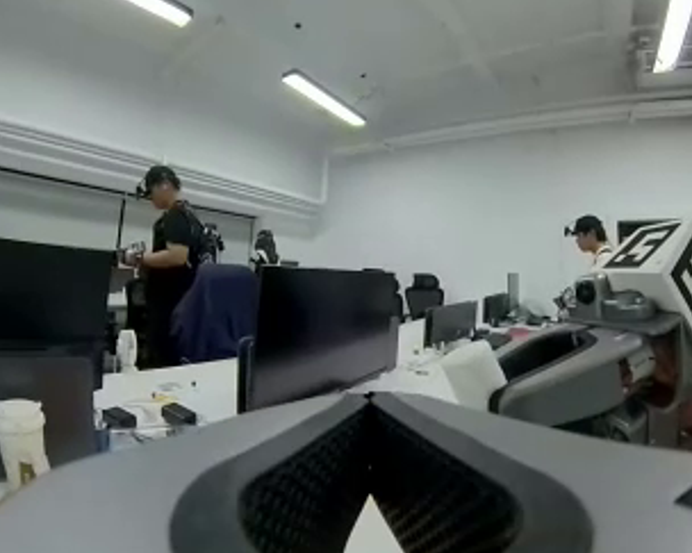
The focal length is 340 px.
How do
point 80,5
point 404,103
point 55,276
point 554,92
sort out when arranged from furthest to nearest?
point 404,103 → point 554,92 → point 80,5 → point 55,276

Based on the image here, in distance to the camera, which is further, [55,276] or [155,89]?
[155,89]

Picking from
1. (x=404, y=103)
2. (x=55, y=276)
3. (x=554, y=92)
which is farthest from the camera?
(x=404, y=103)

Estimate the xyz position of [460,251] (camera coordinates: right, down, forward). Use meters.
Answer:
(1.350, -0.275, 3.897)

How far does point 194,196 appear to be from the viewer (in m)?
3.84

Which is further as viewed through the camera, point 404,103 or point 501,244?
point 404,103

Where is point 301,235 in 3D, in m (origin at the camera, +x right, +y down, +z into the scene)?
(-0.670, -0.607, 5.106)

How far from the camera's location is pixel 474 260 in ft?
12.48

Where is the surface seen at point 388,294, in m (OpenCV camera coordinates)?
(0.152, 0.068, 1.244)

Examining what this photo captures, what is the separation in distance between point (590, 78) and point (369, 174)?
119.48 inches

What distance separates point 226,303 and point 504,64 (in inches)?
143.62

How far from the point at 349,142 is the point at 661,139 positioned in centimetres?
398.9

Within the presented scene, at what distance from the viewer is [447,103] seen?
12.724 feet

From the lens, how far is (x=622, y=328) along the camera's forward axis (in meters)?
0.19

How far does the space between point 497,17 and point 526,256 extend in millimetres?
2485

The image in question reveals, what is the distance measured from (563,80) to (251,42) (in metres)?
3.47

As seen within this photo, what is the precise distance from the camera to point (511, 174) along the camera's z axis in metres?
3.56

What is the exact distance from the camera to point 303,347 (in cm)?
89.6

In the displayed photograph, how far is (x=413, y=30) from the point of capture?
2770mm

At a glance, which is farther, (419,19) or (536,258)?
(536,258)

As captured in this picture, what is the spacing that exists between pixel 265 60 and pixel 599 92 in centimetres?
373.5

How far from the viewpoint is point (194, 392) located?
3.820 feet

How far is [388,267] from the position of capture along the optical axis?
442.1cm
